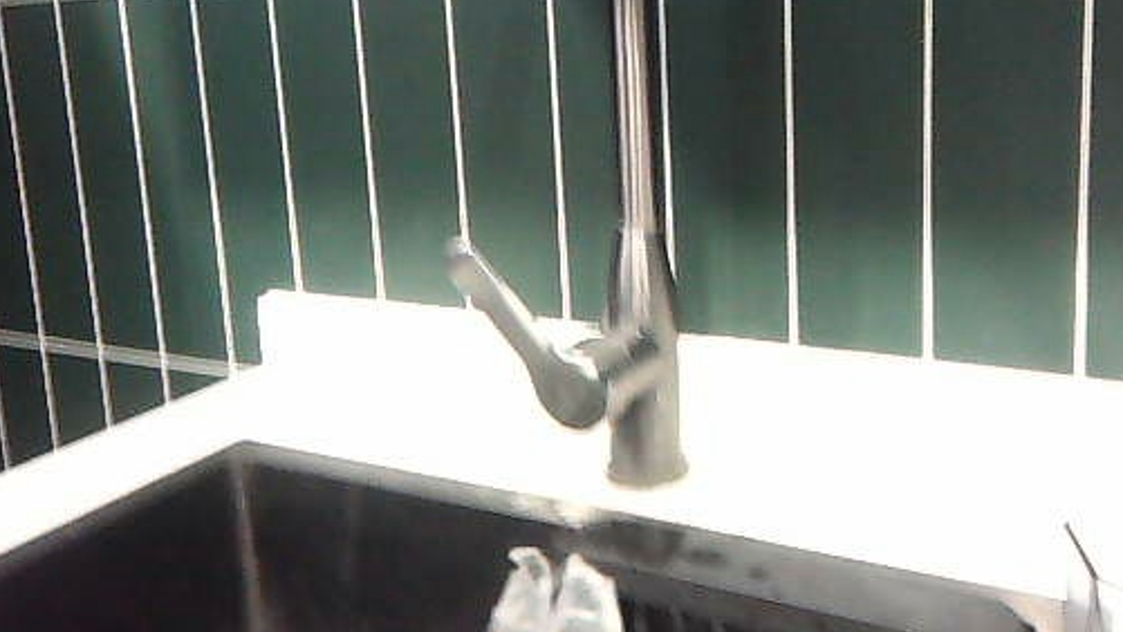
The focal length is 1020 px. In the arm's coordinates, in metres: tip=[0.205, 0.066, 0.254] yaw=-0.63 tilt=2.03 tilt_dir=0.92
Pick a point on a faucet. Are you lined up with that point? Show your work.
Faucet: pixel (633, 113)
Where the gripper would land if lowered straight down: below the picture
Offset right in the picture ≈ -0.003 m
Offset up in the picture ≈ 0.433 m
Picture right, in the arm's axes = (cos(yaw), sin(yaw)) = (cos(-0.63), sin(-0.63)) = (0.808, -0.589)
Picture up, in the arm's axes = (-sin(yaw), cos(yaw)) = (0.589, 0.808)
Move = offset right * picture right + offset up * picture up = -0.003 * (0.808, -0.589) + 0.433 * (0.589, 0.808) = (0.253, 0.352) m
Goal = tip + move = (0.205, 0.066) + (0.253, 0.352) = (0.458, 0.418) m
Length of the move = sqrt(0.253^2 + 0.352^2) = 0.433 m
Lined up (within 0.02 m)? 0.433 >= 0.02, so no
